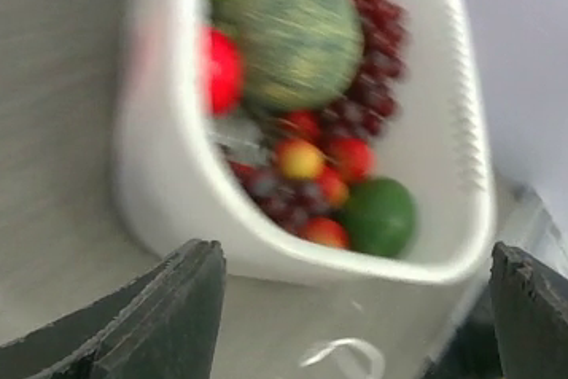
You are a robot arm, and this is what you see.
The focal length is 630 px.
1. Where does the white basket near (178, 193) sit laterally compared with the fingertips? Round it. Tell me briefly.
Just about 0.11 metres to the left.
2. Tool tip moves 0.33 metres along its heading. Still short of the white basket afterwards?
no
